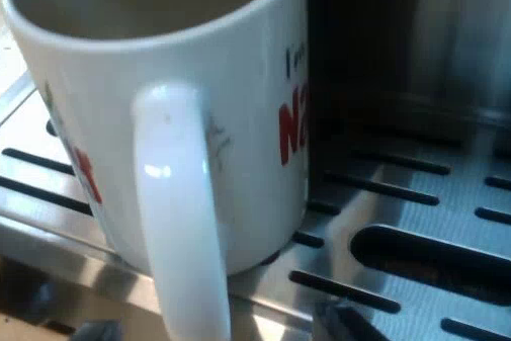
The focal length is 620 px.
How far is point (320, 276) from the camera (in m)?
0.205
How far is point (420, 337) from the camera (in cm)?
18.6
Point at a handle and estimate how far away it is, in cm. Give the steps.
Pixel: (171, 155)
Edges: (142, 222), (214, 212)
Size in pixels = √((214 - 142)² + (222 - 212)²) = 73 px
Physical size ≈ 1.5 cm
Depth = focal length × physical size / size in pixels = 620 × 1.5 / 73 = 12.7 cm
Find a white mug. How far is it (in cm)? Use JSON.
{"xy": [168, 66], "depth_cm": 13.8}
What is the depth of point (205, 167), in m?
0.131
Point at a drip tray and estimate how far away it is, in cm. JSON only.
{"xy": [411, 233], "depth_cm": 21.3}
